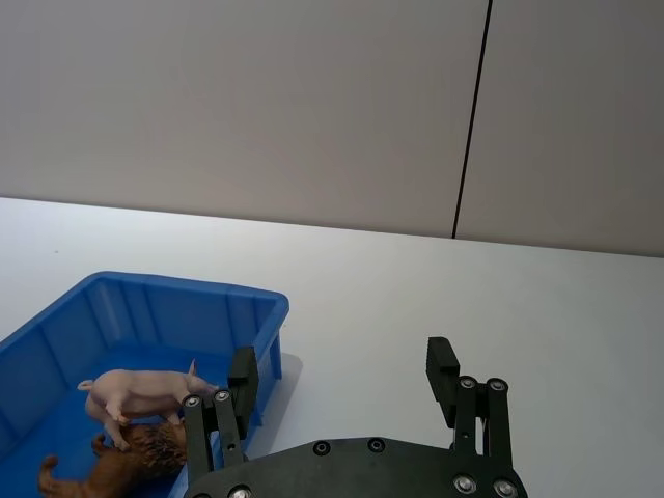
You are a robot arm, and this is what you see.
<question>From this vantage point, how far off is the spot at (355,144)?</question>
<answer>I'd estimate 53.2cm.</answer>
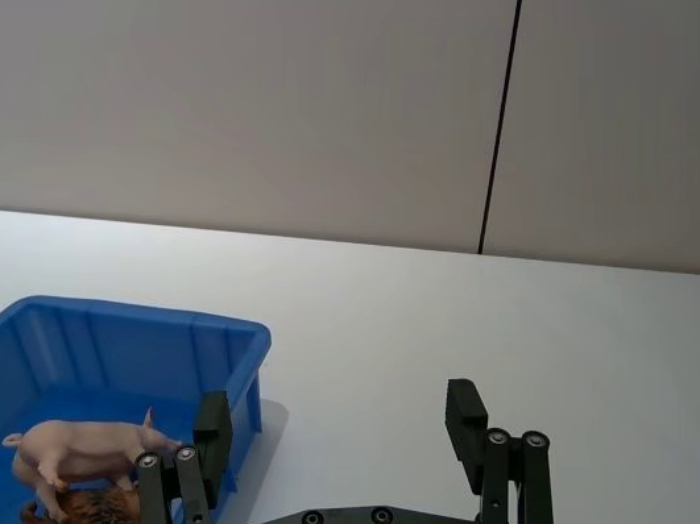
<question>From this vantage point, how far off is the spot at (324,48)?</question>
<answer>I'd estimate 49.7cm.</answer>
